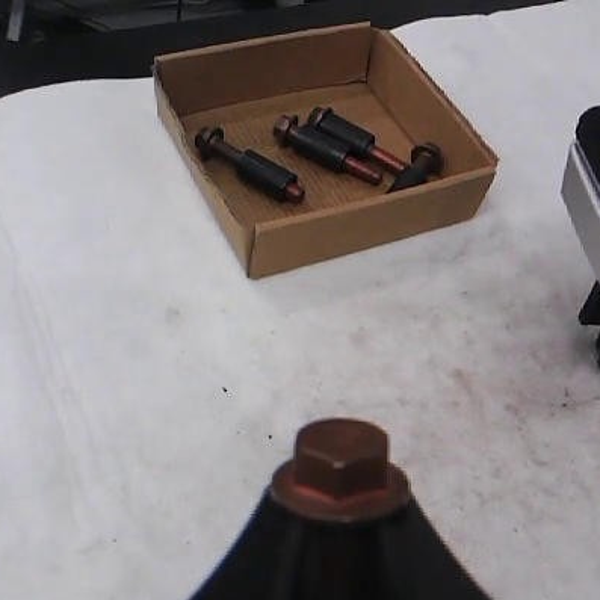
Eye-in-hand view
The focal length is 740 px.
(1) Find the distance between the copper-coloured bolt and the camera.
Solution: About 0.10 m.
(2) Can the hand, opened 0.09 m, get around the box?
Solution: No.
